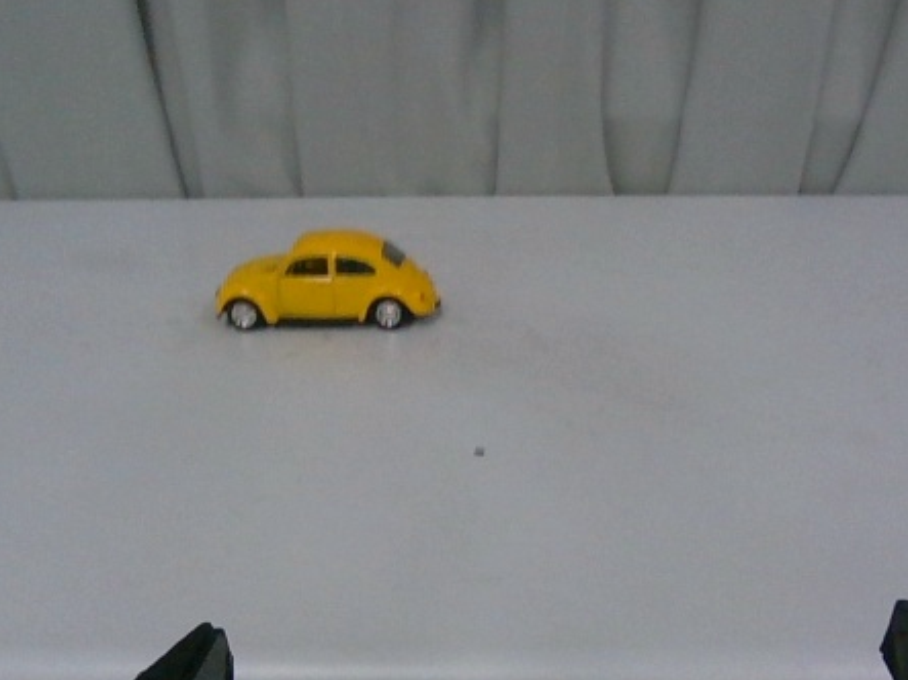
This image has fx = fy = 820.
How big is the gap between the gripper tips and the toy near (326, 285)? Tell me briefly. roughly 39.5cm
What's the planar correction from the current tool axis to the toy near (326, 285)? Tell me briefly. Go 8.4cm to the left and 8.5cm down.
